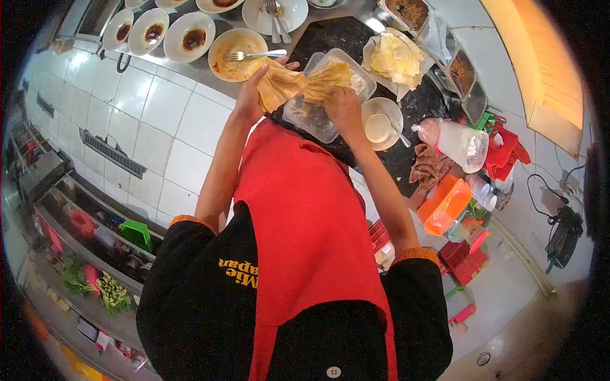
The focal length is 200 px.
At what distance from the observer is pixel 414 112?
57.9 cm

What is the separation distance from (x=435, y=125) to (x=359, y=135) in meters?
0.408

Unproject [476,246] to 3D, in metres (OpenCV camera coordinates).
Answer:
(1.091, 0.341, 0.814)

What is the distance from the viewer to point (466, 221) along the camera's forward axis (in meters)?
0.895

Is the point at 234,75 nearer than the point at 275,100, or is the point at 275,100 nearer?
the point at 275,100

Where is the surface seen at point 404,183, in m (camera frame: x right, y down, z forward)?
(0.430, -0.035, 0.731)

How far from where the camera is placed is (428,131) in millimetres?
589

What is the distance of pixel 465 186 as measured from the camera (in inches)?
25.31

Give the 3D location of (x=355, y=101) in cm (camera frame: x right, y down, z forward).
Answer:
(13.6, -22.4, 43.9)

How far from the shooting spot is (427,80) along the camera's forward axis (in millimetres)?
521

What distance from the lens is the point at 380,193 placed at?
0.419 m

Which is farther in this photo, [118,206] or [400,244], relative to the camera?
[118,206]

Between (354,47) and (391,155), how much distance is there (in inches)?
15.75

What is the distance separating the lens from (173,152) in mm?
1354

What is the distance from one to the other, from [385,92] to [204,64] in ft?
1.840

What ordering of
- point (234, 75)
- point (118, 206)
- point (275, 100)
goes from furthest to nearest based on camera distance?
point (118, 206) > point (234, 75) > point (275, 100)

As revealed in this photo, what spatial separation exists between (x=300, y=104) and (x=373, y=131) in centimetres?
25.7

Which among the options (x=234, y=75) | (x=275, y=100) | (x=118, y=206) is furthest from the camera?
(x=118, y=206)

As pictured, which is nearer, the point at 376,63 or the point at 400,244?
the point at 400,244

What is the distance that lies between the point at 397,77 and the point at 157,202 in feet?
6.797

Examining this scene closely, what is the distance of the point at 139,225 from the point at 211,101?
1250mm

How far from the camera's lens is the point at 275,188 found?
0.291m

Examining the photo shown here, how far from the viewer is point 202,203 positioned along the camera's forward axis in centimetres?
38.0
